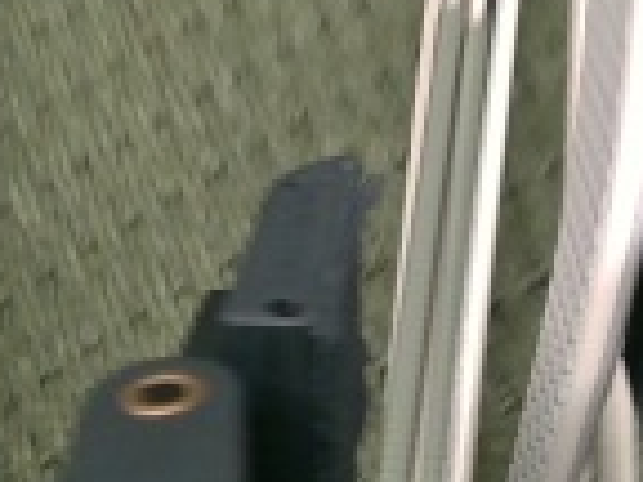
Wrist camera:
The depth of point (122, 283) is 25.7 centimeters.
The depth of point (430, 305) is 23.0 centimeters.
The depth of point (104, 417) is 7.2 centimeters.
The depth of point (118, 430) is 7.0 centimeters.
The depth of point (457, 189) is 24.0 centimeters.
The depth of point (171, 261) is 25.5 centimeters.
